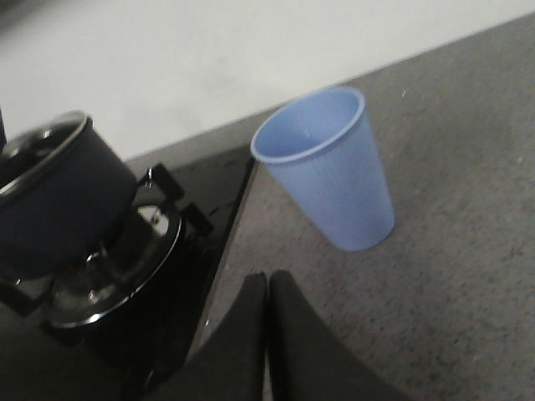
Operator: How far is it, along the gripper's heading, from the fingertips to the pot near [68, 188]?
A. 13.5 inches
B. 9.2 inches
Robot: B
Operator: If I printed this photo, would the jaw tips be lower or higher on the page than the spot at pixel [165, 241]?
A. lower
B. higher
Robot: A
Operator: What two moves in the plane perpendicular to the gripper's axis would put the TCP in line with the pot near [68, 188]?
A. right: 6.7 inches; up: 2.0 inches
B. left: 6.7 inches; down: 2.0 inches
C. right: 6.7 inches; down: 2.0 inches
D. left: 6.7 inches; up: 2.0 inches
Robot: B
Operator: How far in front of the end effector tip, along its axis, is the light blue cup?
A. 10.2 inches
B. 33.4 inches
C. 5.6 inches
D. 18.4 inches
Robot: C
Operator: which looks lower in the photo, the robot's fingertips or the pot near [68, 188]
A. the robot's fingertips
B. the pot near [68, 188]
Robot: A
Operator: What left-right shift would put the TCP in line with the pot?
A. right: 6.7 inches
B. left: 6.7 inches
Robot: B
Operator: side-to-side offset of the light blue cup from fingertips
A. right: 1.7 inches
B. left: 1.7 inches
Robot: A
